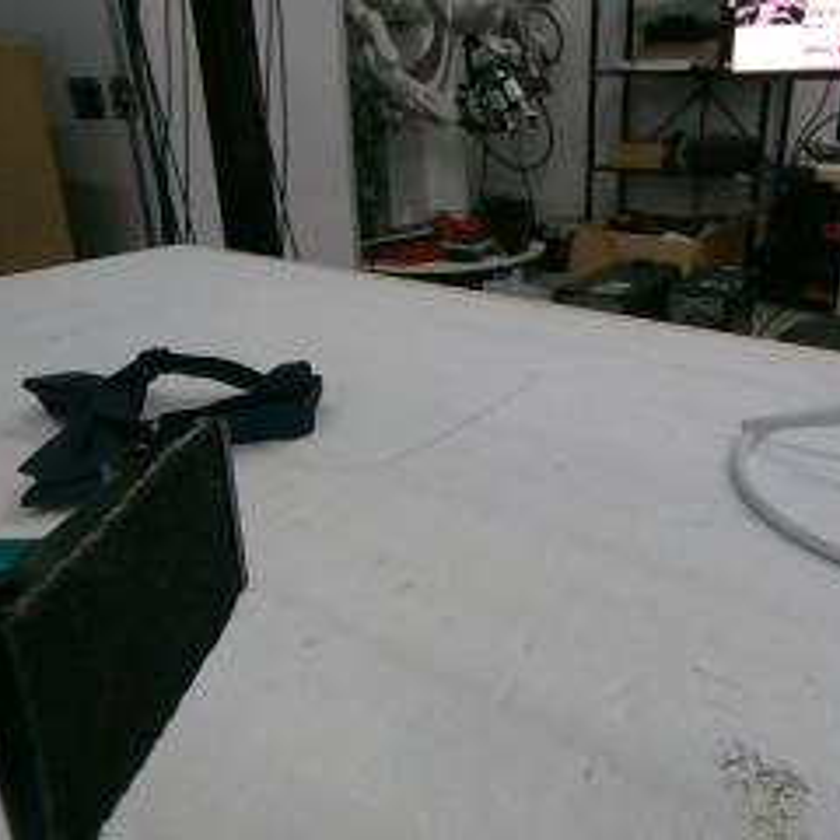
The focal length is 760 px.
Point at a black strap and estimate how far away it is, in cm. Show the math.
Location: (92, 404)
Opposite edges: (47, 442), (316, 377)
Span in the image = √((316 - 47)² + (442 - 377)²) = 277 px
Real span ≈ 10.3 cm
Distance = focal length · real span / span in the image = 760 · 10.3 / 277 = 28.3 cm
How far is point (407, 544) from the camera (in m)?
0.242
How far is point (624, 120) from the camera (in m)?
3.340
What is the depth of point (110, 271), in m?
0.607
